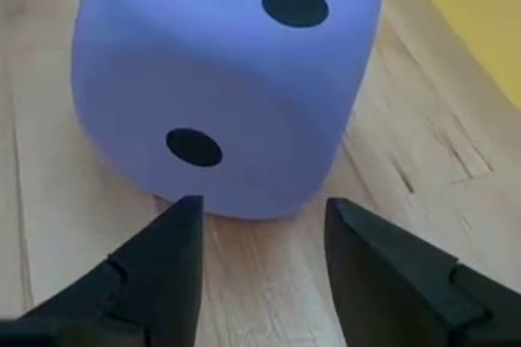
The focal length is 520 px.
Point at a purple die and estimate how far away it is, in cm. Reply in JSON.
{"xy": [227, 47], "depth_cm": 12.3}
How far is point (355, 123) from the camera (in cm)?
21.2
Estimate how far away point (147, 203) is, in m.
0.182
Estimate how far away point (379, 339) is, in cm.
7.9
